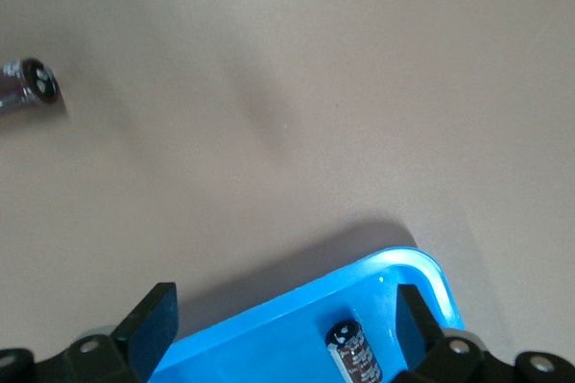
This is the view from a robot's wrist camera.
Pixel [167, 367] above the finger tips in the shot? No.
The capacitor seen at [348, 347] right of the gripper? yes
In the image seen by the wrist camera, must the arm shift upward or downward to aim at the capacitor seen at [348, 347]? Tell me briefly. Should be down.
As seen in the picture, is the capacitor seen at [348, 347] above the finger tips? No.
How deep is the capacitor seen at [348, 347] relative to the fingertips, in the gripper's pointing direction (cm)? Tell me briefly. Around 9.6 centimetres to go.
